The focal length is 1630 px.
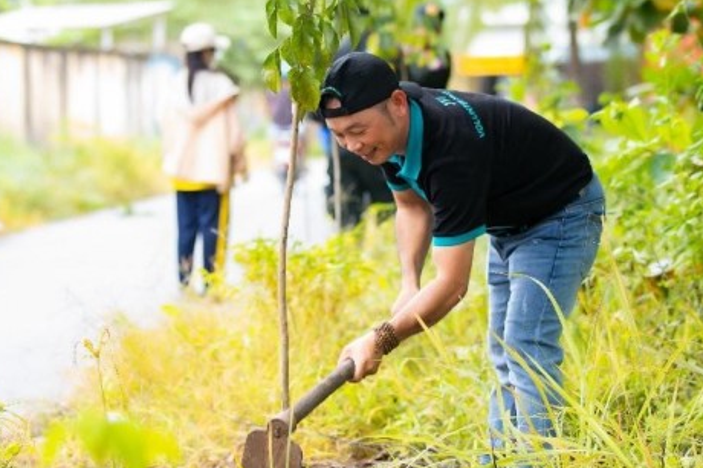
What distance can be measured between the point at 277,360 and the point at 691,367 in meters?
2.18

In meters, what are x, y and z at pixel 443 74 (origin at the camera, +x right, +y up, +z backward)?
(0.61, 1.06, -10.80)

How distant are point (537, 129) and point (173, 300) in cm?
422

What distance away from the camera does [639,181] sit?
6.82 meters

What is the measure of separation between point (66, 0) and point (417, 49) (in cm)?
3539

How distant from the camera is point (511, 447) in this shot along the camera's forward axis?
431 centimetres

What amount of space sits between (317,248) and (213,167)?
369 cm

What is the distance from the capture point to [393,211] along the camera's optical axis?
10420 millimetres

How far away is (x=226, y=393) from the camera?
620 centimetres

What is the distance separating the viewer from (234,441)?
5.77 m

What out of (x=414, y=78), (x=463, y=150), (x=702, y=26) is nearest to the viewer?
(x=463, y=150)

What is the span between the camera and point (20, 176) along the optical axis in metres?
19.4

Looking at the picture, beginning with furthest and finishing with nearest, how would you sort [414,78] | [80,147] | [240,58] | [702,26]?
1. [240,58]
2. [80,147]
3. [414,78]
4. [702,26]

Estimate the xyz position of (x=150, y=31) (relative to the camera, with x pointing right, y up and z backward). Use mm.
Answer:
(-5427, 5469, -43805)

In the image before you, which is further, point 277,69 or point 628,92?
point 628,92

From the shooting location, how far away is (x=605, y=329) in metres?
5.06

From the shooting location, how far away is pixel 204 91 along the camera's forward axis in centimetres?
1071

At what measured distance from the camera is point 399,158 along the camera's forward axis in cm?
471

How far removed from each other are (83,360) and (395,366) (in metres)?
1.61

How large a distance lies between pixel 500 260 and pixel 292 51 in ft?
3.73

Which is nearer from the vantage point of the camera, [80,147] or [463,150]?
[463,150]

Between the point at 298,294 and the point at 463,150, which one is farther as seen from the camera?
the point at 298,294

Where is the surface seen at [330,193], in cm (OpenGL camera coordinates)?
(-15, 30, -1208)
